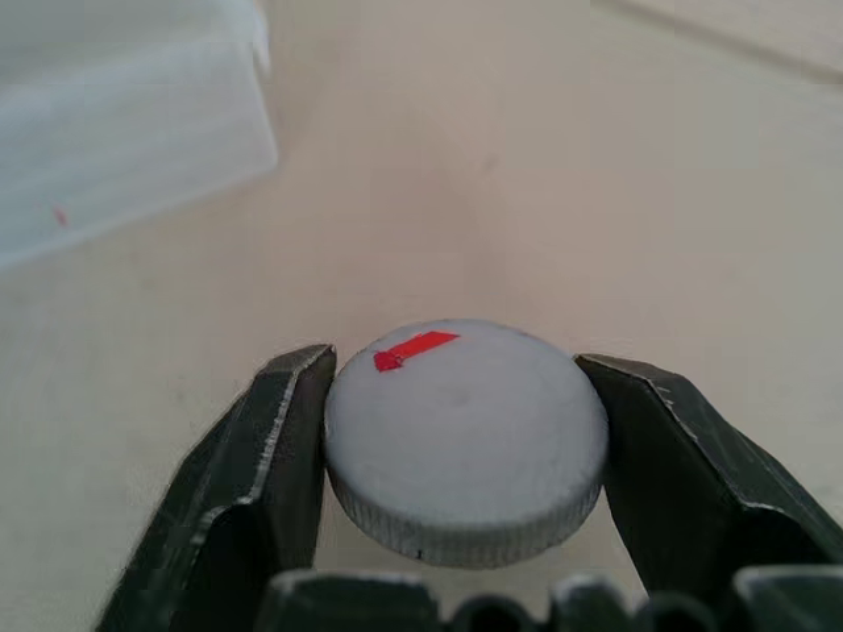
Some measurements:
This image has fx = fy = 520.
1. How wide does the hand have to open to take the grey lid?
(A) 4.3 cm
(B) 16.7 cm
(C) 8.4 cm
A
